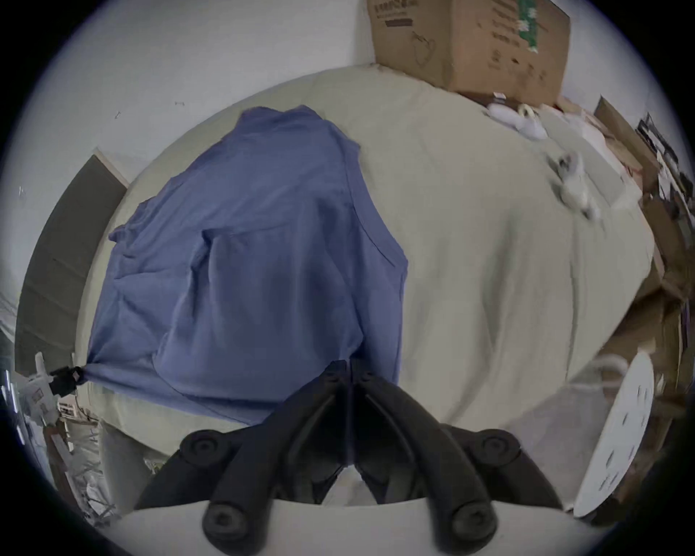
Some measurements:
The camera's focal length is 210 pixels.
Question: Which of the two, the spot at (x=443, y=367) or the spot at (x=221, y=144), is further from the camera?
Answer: spot at (x=221, y=144)

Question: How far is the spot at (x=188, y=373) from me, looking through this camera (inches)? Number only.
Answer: 5.8

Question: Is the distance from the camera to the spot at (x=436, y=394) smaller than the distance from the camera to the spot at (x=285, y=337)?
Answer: yes

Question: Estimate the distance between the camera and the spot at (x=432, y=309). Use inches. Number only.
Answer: 5.7

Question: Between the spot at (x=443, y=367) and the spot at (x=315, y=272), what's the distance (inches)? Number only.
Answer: 4.9

